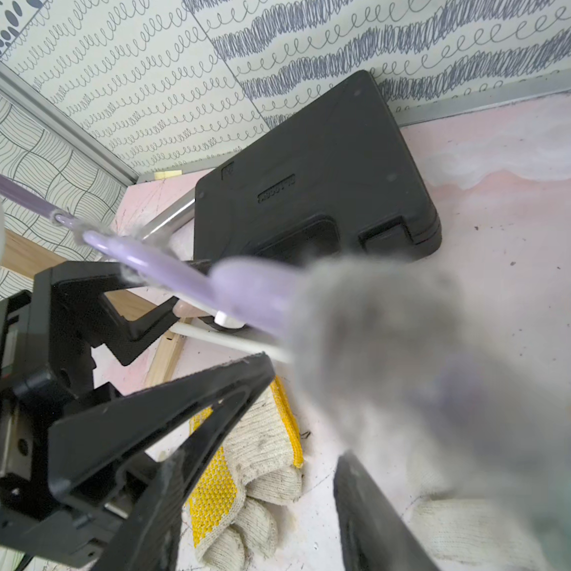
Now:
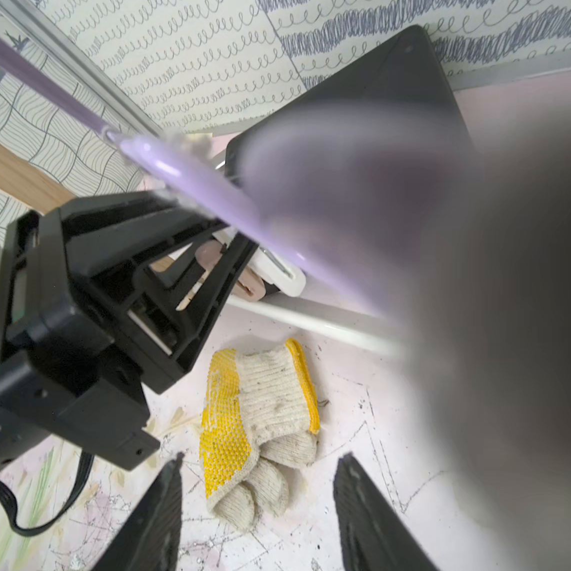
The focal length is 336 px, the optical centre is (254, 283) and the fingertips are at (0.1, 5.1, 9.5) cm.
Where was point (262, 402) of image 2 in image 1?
[245, 440]
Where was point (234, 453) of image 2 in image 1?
[220, 496]
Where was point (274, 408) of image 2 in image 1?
[257, 445]
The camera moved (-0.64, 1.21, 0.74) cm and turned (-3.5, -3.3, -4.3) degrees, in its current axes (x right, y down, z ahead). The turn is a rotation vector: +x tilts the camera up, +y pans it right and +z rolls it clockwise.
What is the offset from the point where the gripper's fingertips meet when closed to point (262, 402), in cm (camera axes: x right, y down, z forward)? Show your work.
Match in image 1: (245, 440)
Lens distortion: small, but non-square pixels can throw off triangulation
Depth by eye ≈ 29.3 cm
Right of the camera ≈ 0.7 cm
Down from the camera ≈ 9.6 cm
Offset = (right, down, depth) - fingertips = (0.7, 9.6, 29.3) - (0.1, 5.1, 9.5) = (0.6, 4.5, 19.8) cm
Would the fingertips close on that exact spot? no
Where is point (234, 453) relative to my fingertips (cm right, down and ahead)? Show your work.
Match in image 1: (220, 496)
Lens distortion: small, but non-square pixels can throw off triangulation
Depth by eye ≈ 28.6 cm
Right of the camera ≈ -1.8 cm
Down from the camera ≈ 13.5 cm
Offset = (right, down, depth) - fingertips = (-1.8, 13.5, 28.6) - (0.1, 5.1, 9.5) = (-1.9, 8.4, 19.1) cm
Would the fingertips close on that exact spot? no
